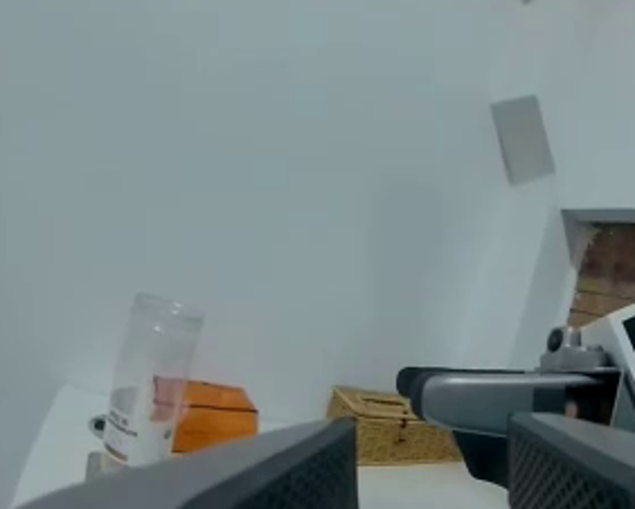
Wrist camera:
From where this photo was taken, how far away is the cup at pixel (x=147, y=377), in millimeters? 293 millimeters, roughly.
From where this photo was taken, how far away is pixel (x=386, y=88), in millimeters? 644 millimeters, roughly.
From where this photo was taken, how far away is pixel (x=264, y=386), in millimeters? 589 millimeters, roughly.
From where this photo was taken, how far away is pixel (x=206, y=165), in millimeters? 542 millimeters, roughly.
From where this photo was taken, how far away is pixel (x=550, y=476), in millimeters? 60 millimeters, roughly.
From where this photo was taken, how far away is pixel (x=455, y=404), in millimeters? 148 millimeters, roughly.
